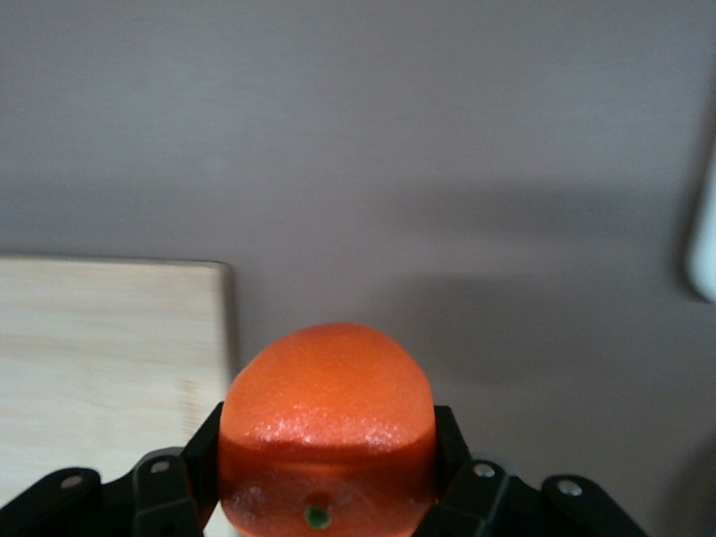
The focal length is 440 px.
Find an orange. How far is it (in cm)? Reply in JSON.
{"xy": [327, 430], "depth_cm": 11.8}
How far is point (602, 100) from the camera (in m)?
0.260
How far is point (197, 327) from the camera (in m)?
0.297
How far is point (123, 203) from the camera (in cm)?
29.0
